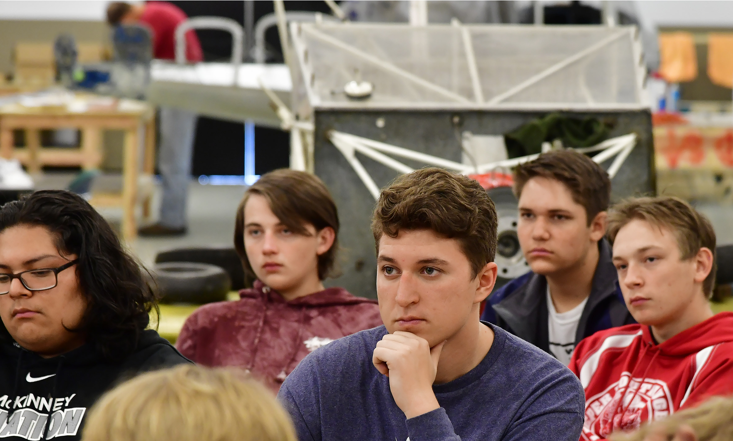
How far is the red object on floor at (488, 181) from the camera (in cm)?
628.1
